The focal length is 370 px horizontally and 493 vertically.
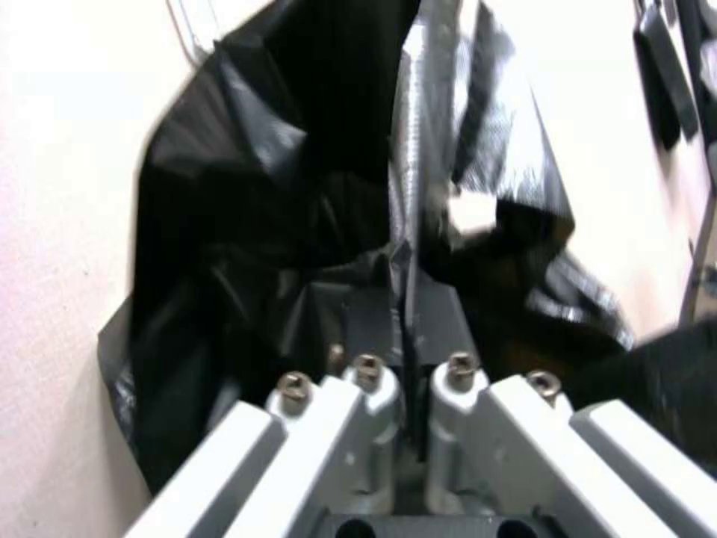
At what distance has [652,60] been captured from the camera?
98.4 cm

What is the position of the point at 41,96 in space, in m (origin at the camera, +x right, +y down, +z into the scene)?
(-0.187, -0.077, 0.210)

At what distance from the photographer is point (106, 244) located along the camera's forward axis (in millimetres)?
222

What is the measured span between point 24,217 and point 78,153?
0.040 m

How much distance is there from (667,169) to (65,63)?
136.4cm

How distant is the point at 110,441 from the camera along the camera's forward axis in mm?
212

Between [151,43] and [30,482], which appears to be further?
[151,43]

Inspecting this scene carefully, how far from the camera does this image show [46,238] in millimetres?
205

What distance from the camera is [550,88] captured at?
0.669 m

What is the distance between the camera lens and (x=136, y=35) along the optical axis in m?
0.246

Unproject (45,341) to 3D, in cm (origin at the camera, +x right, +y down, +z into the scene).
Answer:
(-17.5, 2.9, 19.9)

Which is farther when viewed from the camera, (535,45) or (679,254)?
(679,254)

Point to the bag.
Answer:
(247,194)

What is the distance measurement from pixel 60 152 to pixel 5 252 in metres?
0.051

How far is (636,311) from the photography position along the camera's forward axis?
31.99 inches

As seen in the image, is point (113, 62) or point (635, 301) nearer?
point (113, 62)

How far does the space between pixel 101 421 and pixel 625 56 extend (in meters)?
1.192

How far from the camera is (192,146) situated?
0.133 metres
